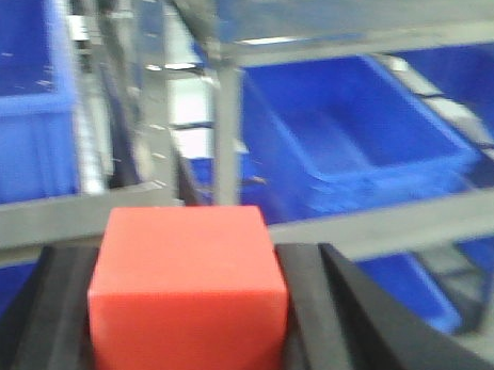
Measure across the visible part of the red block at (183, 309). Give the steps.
Physical span ≈ 3.3 cm
Edge pixels: (90, 309), (286, 309)
Apparent span = 286 - 90 = 196 px
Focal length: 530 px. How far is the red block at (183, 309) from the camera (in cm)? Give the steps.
Depth = focal length · physical span / apparent span = 530 · 3.3 / 196 = 8.9 cm
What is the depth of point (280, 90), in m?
1.360
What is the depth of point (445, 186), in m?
1.003
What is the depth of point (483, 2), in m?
0.808
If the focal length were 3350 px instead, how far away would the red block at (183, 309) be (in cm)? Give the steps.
Depth = focal length · physical span / apparent span = 3350 · 3.3 / 196 = 56.4 cm
